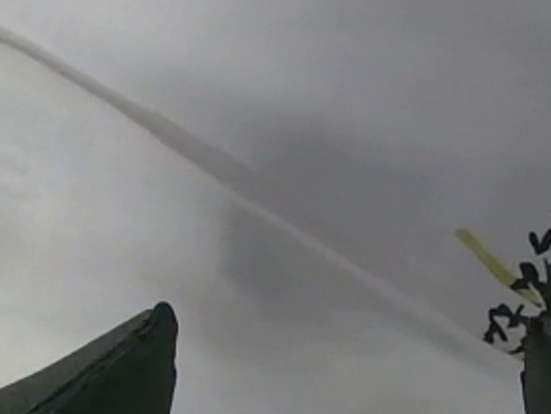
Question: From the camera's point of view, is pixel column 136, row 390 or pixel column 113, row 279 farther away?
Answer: Pixel column 113, row 279

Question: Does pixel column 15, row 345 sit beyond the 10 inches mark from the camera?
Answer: No

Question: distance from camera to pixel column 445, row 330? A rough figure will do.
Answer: 7 inches

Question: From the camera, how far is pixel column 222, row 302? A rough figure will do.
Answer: 7 inches

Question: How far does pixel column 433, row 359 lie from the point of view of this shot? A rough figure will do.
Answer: 7 inches

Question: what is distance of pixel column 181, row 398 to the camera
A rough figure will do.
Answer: 8 inches

